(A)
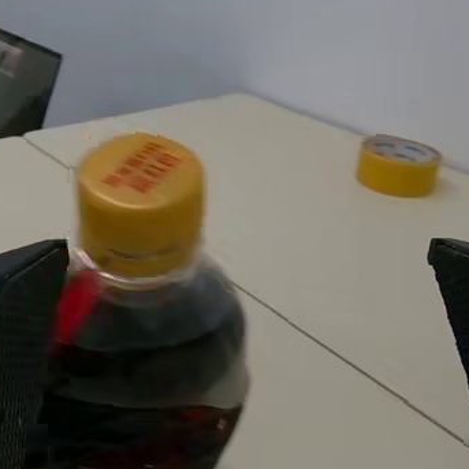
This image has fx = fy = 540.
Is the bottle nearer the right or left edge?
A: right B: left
B

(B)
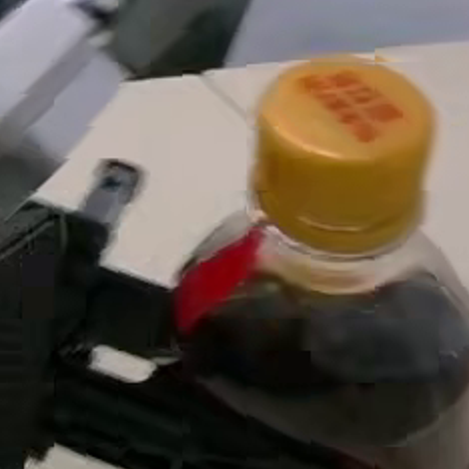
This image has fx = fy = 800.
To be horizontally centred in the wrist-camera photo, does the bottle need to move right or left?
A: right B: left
B

